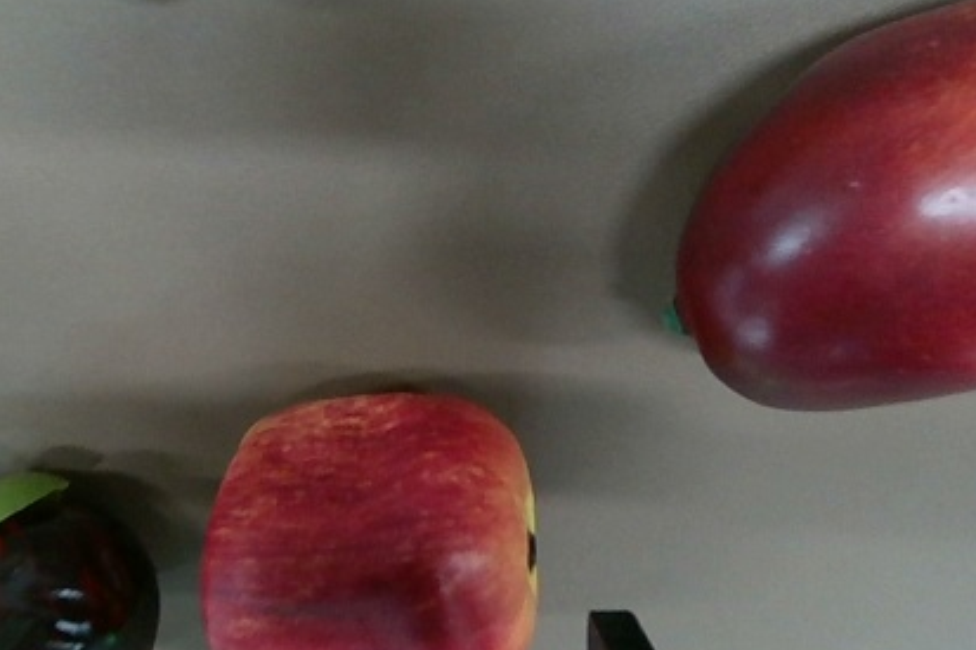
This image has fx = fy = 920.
[request] On the image's horizontal axis, does the apple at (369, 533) fall left or right of the dark round fruit at (55, 563)?
[reply] right
[request] Does the gripper overshoot the dark round fruit at (55, 563) with its fingertips when it advances 84 millimeters in its pointing direction? Return a boolean.
[reply] True
